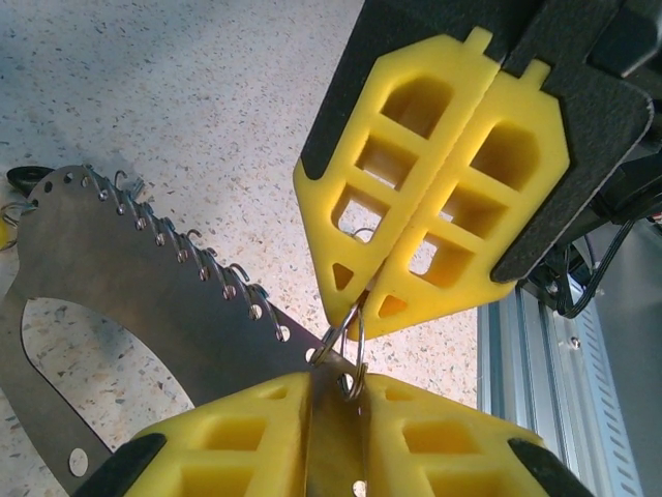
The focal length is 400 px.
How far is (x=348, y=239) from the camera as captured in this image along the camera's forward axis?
3.25 inches

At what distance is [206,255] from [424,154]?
6.8cm

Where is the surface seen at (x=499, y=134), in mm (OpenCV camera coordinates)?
(31, -21, 74)

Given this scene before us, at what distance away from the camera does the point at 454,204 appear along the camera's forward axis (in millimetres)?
82

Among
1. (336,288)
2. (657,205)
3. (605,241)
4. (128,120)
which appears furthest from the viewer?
(605,241)

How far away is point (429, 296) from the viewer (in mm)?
83

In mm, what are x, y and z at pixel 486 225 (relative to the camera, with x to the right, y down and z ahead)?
(30, -4, 78)

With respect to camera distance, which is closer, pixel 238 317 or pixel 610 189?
pixel 238 317

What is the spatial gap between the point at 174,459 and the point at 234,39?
0.335m

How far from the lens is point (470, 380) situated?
0.261 m

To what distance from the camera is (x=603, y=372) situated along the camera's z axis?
0.358 m

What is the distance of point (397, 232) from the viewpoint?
79 millimetres

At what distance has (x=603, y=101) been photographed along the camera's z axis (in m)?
0.066

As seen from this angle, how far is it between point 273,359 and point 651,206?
1.206ft

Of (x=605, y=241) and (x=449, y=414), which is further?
(x=605, y=241)

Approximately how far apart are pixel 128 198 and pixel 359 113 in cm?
8.7

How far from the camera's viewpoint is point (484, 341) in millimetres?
295

